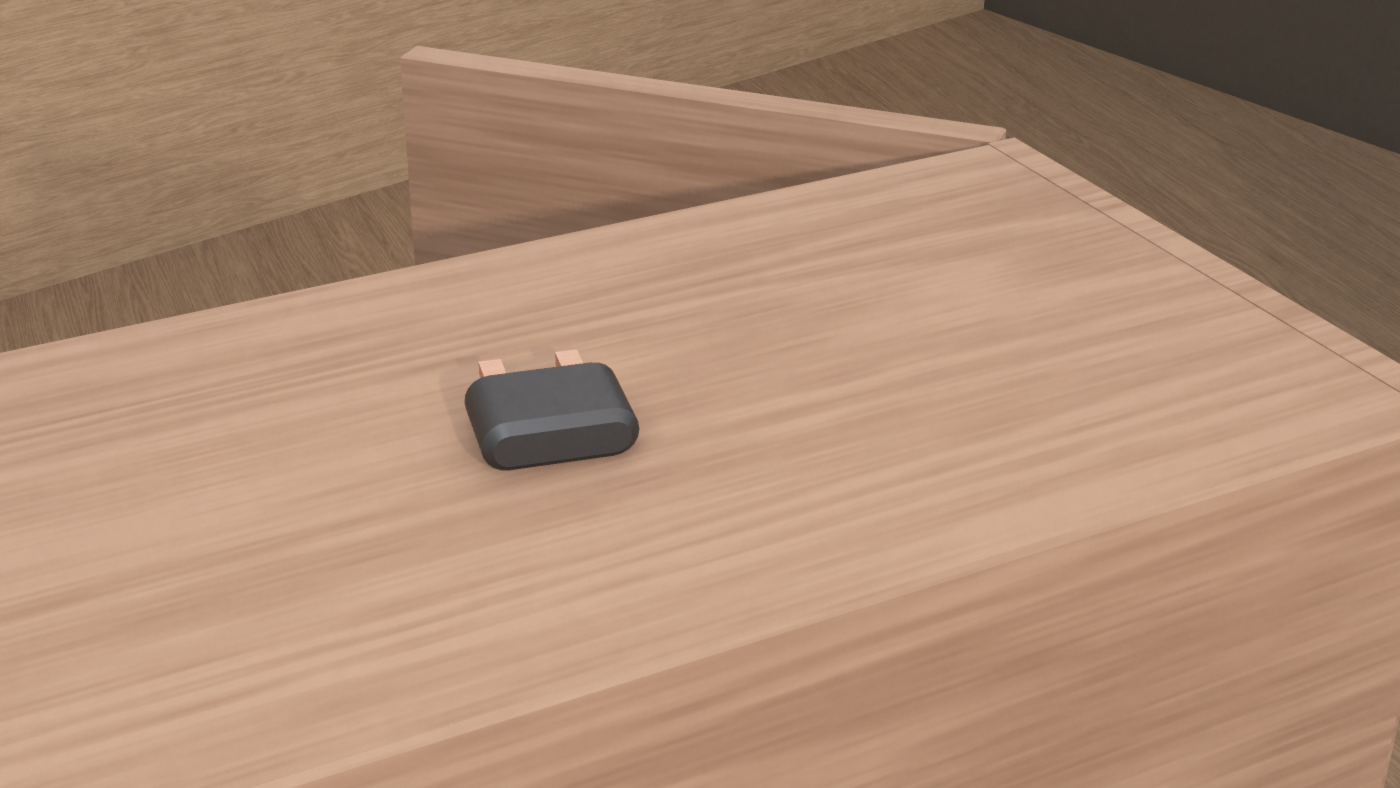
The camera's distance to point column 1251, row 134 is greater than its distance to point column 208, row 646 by 3691 millimetres.
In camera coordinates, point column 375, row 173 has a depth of 3863 millimetres.
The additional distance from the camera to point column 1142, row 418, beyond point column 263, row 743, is 123 millimetres.
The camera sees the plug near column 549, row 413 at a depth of 522 millimetres.
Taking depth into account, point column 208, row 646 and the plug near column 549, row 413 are 111 millimetres apart.
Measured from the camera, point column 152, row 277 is 3537 millimetres away.
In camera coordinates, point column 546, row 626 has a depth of 466 millimetres.
